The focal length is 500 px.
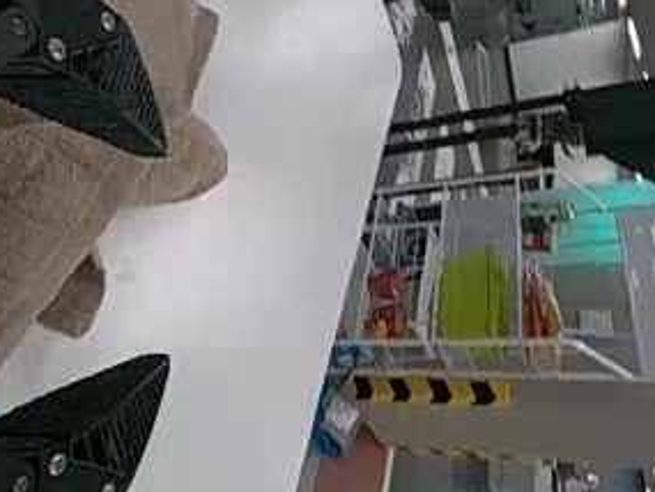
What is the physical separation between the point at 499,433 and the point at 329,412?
0.887 m

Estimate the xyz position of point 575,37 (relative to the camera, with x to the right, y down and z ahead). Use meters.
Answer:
(4.951, -4.155, 9.696)

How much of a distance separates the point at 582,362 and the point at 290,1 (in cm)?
192.6

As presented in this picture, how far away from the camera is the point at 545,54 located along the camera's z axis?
9.790 meters

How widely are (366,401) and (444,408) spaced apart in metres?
0.381

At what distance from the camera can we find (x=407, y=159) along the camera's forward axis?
3.733 m

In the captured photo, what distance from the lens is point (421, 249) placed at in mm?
2569

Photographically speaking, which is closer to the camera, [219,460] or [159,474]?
[159,474]

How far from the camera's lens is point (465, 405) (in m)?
2.245

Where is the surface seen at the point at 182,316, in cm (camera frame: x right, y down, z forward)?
(-10.9, 5.3, 38.1)

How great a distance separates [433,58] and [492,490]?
5.223 metres

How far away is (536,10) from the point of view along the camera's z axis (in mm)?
10096

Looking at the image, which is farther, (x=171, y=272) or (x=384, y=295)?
(x=384, y=295)

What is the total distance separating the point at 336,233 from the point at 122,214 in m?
0.322

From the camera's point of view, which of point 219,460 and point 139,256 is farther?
point 219,460

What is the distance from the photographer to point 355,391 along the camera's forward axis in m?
2.422

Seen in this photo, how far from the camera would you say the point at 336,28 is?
0.684m

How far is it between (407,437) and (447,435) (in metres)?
0.241

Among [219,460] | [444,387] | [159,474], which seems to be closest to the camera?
[159,474]

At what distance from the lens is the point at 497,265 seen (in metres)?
1.740

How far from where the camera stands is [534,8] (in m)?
10.087

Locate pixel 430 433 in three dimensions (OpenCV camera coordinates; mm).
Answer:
(542, 982, 2570)

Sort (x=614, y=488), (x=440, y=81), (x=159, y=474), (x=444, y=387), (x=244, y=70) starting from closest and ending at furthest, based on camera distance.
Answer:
(x=159, y=474), (x=244, y=70), (x=444, y=387), (x=440, y=81), (x=614, y=488)
